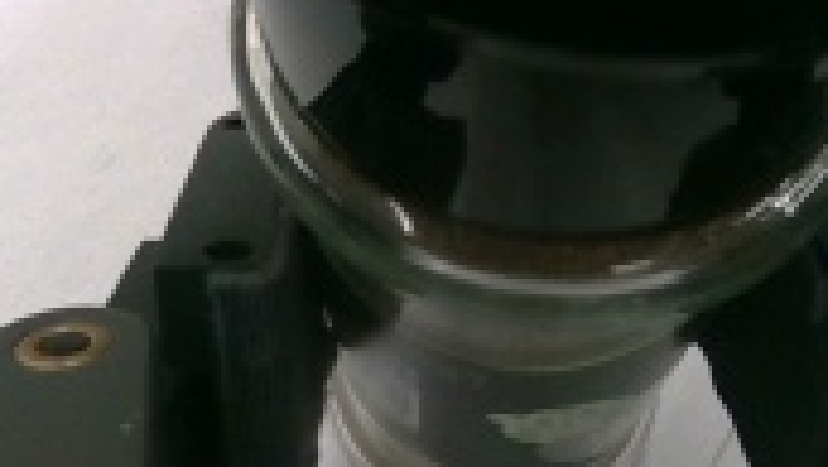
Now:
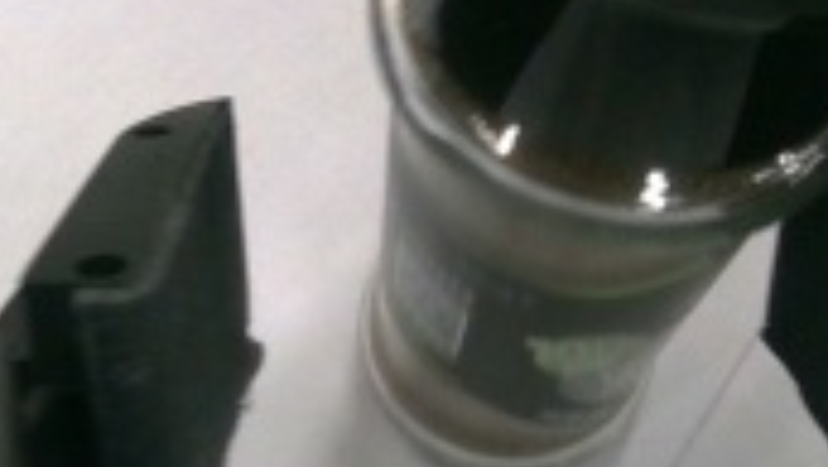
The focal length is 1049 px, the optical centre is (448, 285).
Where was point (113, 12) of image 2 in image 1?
[54, 62]
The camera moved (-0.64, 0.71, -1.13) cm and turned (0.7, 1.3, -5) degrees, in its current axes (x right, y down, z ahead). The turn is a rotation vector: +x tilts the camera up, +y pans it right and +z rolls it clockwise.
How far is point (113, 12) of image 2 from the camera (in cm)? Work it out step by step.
In image 1: (54, 62)
Lens distortion: small
Without the rotation = (54, 62) rotated by (-0.7, -1.3, 5) degrees = (48, 39)
Shift in x = 48 - 113 = -65 px
Pixels from centre = 48 - 448 = -400 px
Depth = (focal length * move right - pixels from centre * move ahead) / shift = (1049 * (-0.64) - (-400) * (-1.13)) / (-65) = (-671.36 - 452) / (-65) = -1123.36 / (-65) = 17.3 cm
